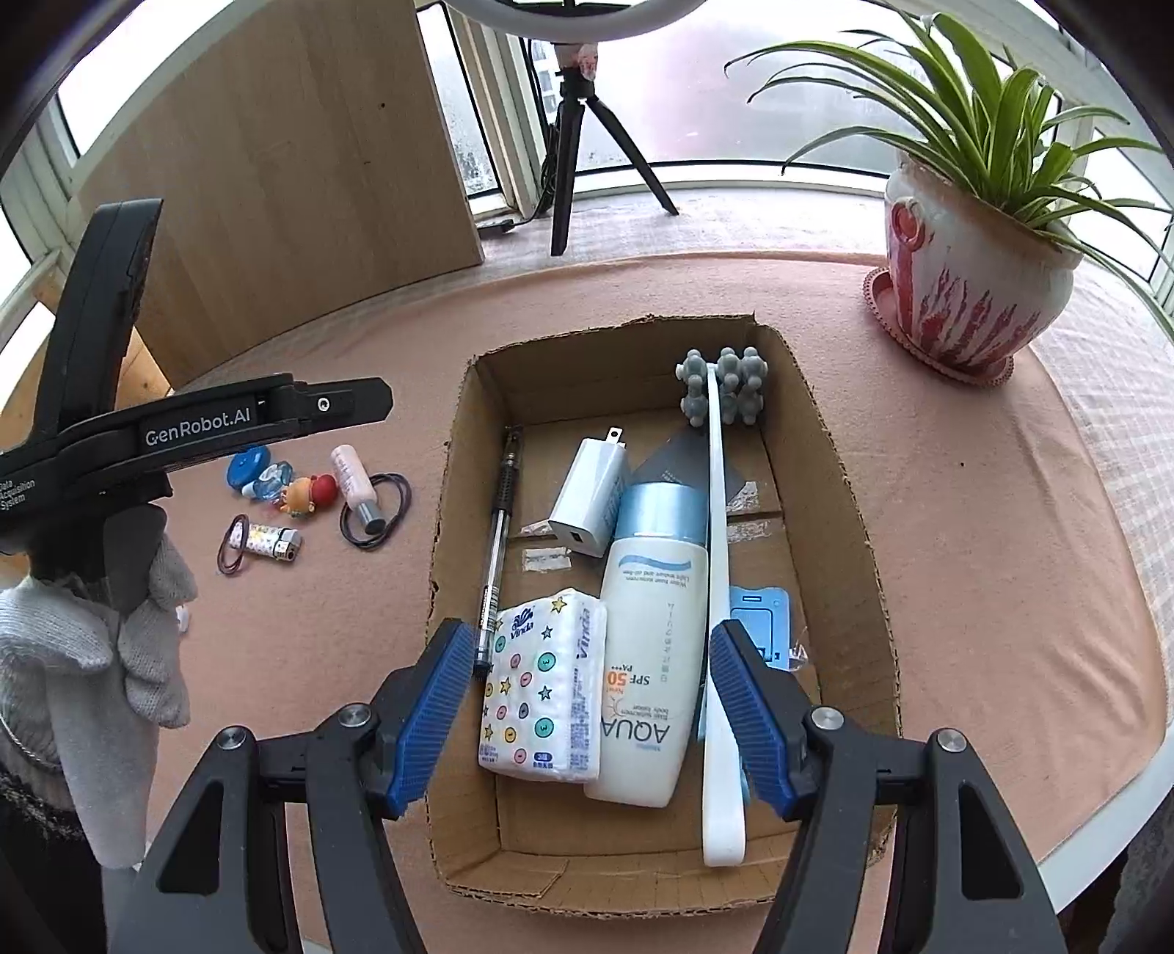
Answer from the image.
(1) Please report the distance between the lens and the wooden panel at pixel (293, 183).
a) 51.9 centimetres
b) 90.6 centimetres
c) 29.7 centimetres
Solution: c
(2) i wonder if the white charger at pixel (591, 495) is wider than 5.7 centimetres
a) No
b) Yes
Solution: a
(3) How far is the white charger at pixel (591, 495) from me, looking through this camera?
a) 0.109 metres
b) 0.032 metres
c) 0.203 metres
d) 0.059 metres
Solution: c
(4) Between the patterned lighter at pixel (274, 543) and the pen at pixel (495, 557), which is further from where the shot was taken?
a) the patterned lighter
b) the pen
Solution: a
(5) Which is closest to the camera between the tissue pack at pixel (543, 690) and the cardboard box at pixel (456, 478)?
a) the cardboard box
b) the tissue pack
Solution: b
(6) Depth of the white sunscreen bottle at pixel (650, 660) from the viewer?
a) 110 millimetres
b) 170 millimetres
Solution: b
